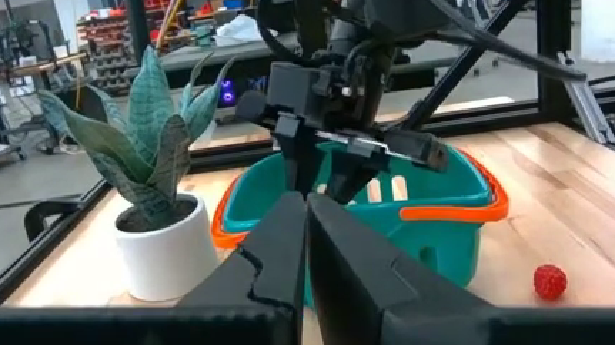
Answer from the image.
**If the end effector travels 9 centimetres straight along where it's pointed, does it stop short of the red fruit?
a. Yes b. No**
a.

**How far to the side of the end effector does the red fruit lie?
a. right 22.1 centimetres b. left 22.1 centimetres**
a.

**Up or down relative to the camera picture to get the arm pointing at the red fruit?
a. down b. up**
a.

